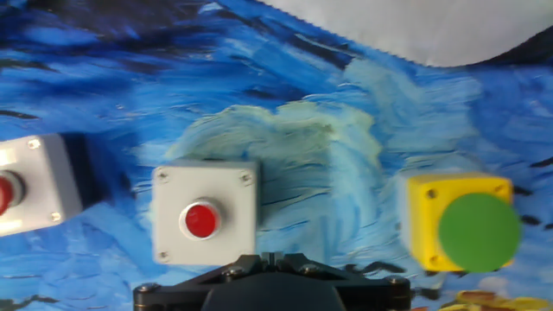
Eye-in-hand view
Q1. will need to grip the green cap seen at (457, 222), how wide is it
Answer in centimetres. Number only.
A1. 5.9

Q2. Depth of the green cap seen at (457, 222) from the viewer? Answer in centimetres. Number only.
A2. 28.4

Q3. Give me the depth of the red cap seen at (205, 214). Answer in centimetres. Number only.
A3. 27.4

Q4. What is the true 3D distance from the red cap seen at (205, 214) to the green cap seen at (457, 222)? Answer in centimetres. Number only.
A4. 18.2

